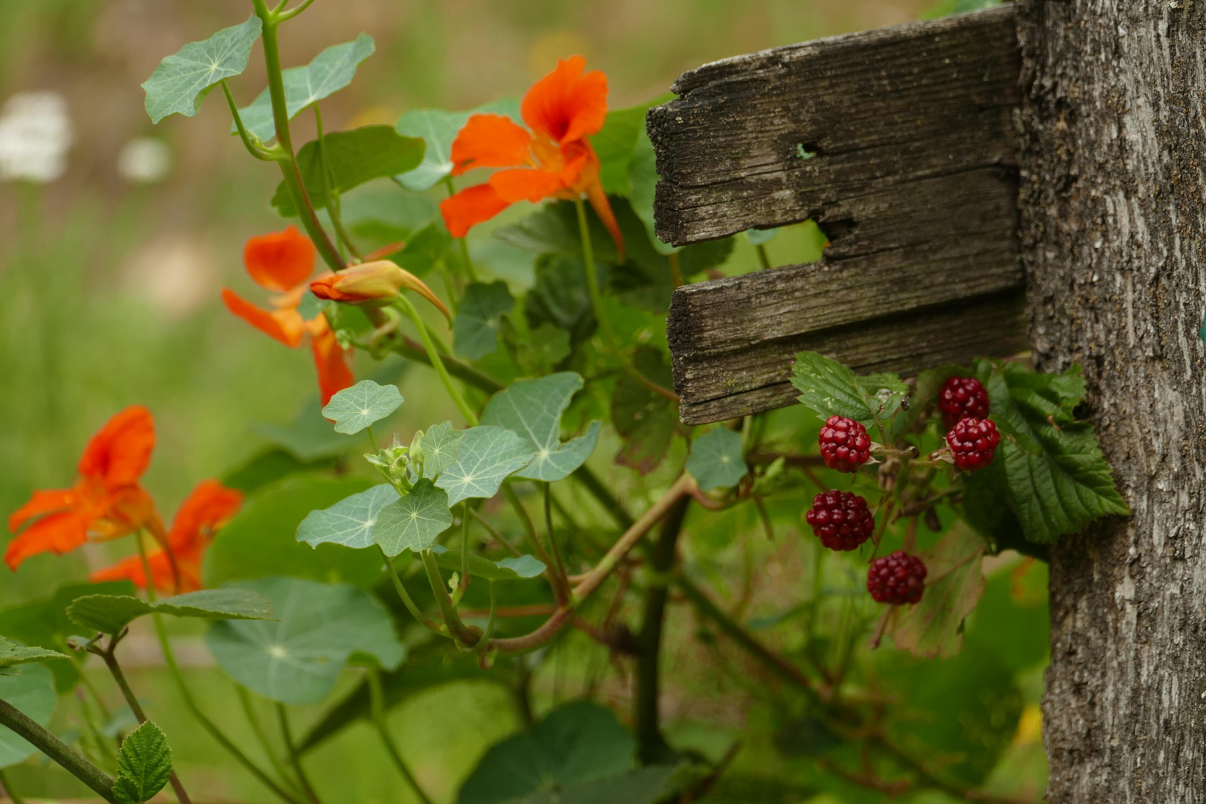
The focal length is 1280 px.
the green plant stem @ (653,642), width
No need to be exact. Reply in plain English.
I'd estimate 1 cm.

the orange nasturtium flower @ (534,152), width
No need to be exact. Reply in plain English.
I'd estimate 7 cm.

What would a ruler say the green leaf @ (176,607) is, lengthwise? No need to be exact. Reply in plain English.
Looks like 7 cm.

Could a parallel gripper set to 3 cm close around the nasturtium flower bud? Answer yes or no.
Yes.

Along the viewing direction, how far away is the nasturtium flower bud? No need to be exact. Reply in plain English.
Maybe 46 cm.

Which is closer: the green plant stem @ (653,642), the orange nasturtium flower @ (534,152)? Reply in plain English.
the orange nasturtium flower

